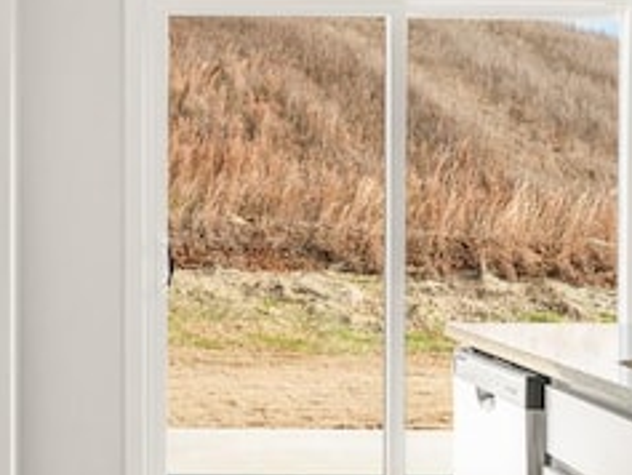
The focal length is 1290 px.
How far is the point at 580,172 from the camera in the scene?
4774 millimetres

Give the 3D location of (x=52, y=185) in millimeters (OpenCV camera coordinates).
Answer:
(-921, -182, 4468)

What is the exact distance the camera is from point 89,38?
4473mm

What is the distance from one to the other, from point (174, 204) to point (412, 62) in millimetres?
1004

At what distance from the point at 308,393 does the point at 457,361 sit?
1.58m

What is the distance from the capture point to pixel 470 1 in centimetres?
469

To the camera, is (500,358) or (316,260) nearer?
(500,358)

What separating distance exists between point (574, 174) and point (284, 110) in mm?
1095

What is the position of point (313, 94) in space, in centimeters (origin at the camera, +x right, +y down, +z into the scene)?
(-1, -51, 464)

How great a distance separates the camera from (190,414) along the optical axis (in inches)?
183

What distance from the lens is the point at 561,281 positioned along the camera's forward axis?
4.79 meters

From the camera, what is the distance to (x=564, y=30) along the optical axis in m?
4.77

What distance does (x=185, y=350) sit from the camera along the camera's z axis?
4624 millimetres

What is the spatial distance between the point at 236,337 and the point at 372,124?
91 centimetres

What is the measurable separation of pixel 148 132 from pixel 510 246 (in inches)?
54.4

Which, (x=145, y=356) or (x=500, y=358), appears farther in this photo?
(x=145, y=356)

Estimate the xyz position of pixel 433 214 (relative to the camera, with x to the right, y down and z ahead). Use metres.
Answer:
(0.42, -0.08, 4.72)

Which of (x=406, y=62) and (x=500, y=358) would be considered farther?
(x=406, y=62)

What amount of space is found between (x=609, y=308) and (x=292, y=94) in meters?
1.41

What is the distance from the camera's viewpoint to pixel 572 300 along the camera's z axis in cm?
480

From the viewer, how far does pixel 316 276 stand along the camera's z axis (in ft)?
15.2
